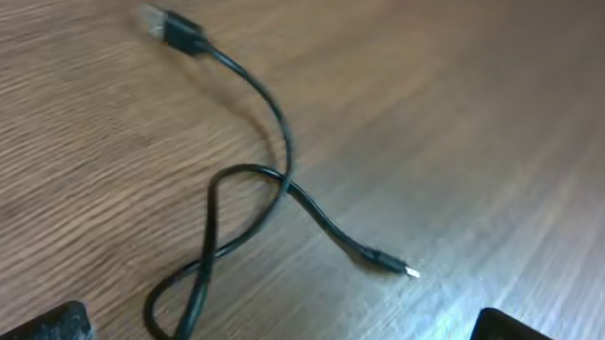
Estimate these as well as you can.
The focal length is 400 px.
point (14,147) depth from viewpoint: 139 millimeters
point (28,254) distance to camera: 131 millimeters
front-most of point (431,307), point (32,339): point (32,339)
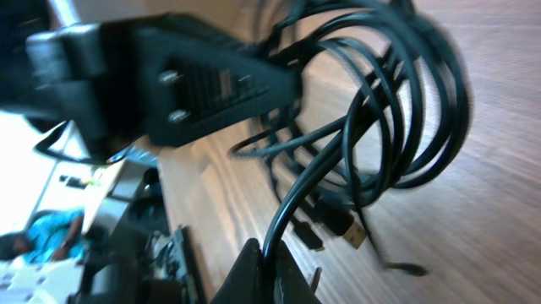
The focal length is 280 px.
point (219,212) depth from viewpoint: 464 millimeters
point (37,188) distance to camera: 2124 millimeters
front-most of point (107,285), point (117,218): point (107,285)
